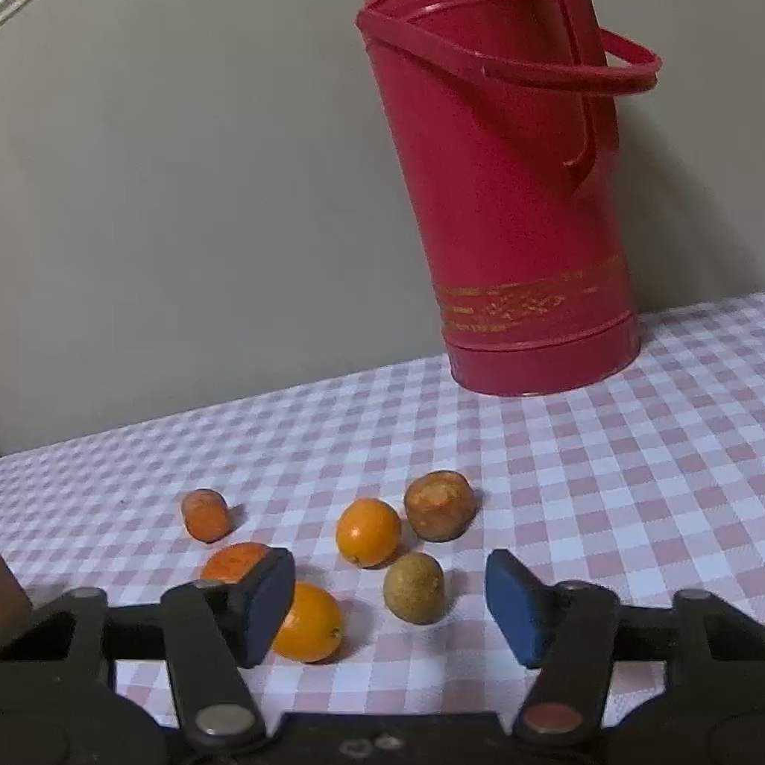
> how far between the small orange near [311, 631] and the brown nut-like fruit near [439, 503]
Measure in m.
Approximately 0.087 m.
> What distance separates the small greenish-brown round fruit near [414, 584] from the camera, in m?
Approximately 0.208 m.
> Let's figure out how wide the brown nut-like fruit near [439, 503] is. Measure in m.
Approximately 0.035 m.
> is the small greenish-brown round fruit near [414, 584] over 0.04 m wide
No.
> Estimate the distance between the camera and the brown nut-like fruit near [439, 503]. Measure in m.
Approximately 0.255 m.
